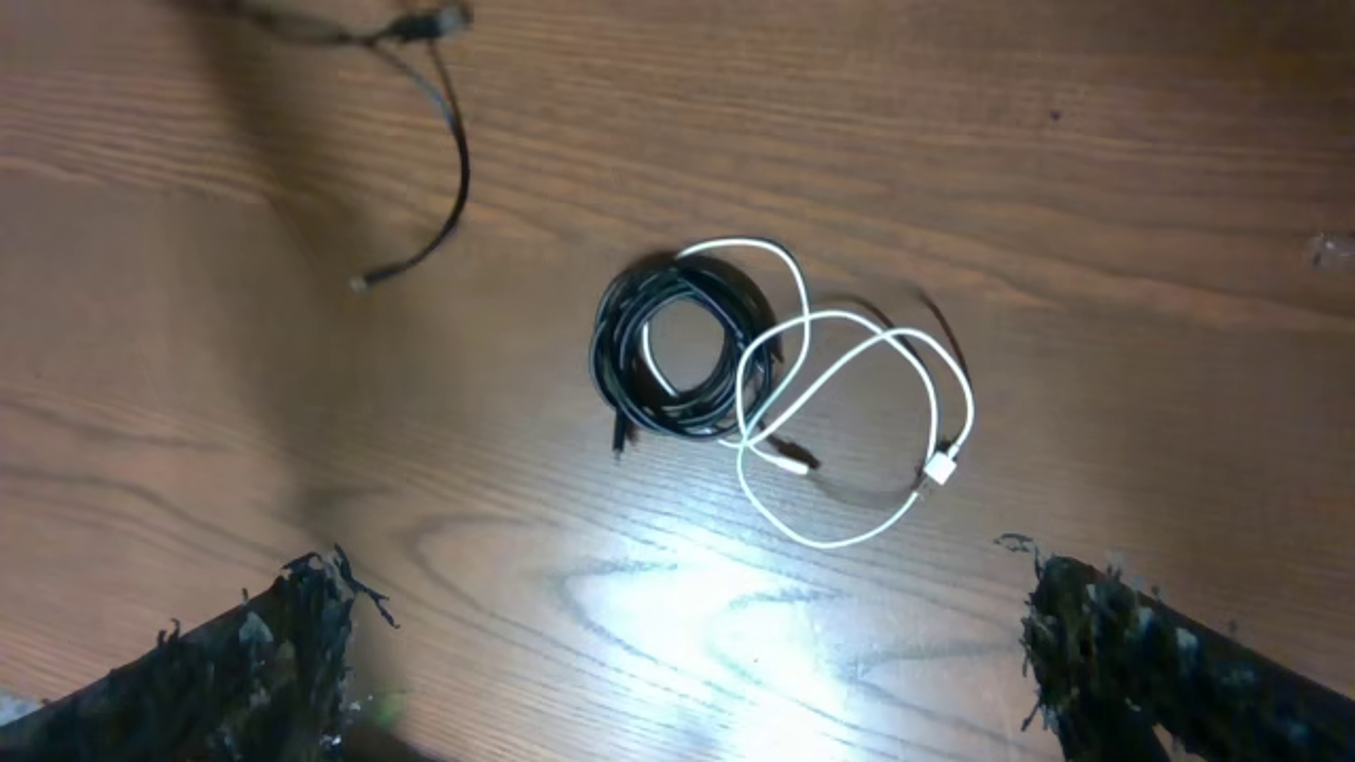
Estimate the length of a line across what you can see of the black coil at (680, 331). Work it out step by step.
True size ≈ 10.7 cm
Edges: (670, 256), (695, 439)
Size in pixels = √((695 - 670)² + (439 - 256)²) = 185 px
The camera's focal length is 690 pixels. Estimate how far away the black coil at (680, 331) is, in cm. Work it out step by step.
Depth = focal length × true size / size in pixels = 690 × 10.7 / 185 = 39.9 cm
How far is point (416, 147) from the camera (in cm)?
44.4
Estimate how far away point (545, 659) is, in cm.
45.5
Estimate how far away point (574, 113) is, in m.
0.415
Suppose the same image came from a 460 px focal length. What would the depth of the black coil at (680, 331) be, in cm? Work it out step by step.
Depth = focal length × true size / size in pixels = 460 × 10.7 / 185 = 26.6 cm
